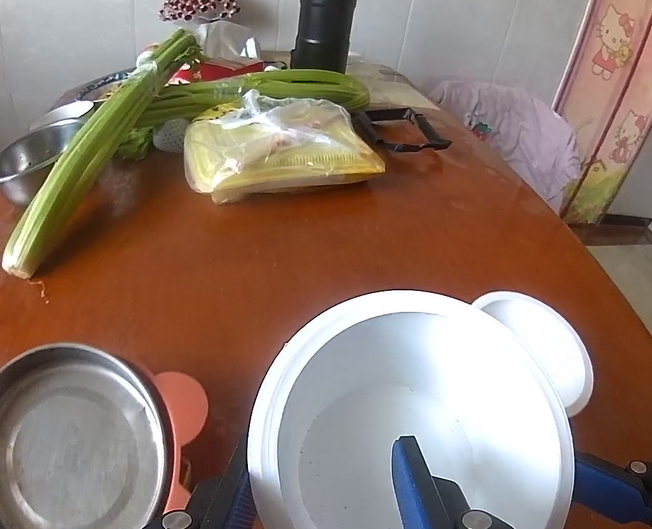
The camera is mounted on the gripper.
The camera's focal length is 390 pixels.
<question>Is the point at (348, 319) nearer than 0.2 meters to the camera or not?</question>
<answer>Yes.</answer>
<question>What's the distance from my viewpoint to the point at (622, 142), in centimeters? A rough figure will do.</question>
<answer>I'd estimate 163 centimeters.</answer>
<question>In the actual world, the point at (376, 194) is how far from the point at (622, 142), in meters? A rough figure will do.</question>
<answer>Best guess: 2.03 meters.</answer>
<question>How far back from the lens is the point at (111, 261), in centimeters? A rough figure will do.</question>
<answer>Its depth is about 34 centimeters.</answer>
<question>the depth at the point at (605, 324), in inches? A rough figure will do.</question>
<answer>It's about 14 inches away.</answer>
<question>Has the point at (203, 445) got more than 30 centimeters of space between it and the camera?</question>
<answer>No.</answer>
